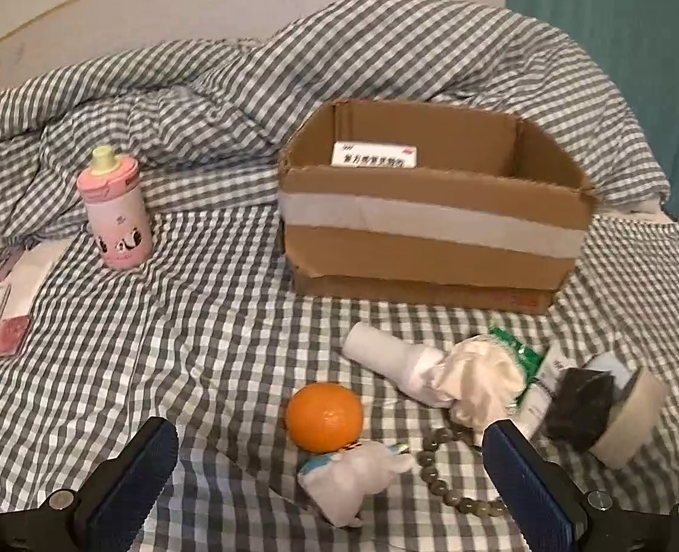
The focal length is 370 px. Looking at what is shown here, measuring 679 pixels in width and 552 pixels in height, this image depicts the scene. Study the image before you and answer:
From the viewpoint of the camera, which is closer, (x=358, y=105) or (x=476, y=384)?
(x=476, y=384)

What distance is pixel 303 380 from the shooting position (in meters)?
0.28

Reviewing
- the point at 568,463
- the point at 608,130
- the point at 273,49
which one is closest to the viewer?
the point at 568,463

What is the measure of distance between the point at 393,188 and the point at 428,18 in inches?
12.66

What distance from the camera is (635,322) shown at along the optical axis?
1.035 feet

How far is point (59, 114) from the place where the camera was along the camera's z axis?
0.42 meters

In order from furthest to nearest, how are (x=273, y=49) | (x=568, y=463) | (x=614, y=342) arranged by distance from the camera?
(x=273, y=49) > (x=614, y=342) > (x=568, y=463)

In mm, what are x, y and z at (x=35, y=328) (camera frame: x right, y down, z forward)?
(-359, 51, 327)

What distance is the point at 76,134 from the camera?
436 mm

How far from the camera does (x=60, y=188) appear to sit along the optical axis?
45.2 cm

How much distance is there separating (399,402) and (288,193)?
0.18 m

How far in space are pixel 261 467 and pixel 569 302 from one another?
33.9 centimetres

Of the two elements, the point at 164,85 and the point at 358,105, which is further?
the point at 164,85

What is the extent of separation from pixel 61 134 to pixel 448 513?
679mm

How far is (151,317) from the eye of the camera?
12.90 inches

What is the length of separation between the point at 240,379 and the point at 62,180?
0.46 metres

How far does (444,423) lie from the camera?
25.3 centimetres

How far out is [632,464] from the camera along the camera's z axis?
0.652 ft

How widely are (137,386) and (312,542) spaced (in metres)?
0.19

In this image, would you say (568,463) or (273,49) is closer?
(568,463)

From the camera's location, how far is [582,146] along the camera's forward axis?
440mm

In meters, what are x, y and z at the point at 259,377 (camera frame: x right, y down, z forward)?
(-0.065, 0.081, 0.286)

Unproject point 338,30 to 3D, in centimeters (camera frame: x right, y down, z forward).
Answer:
(0.1, -30.9, 39.2)
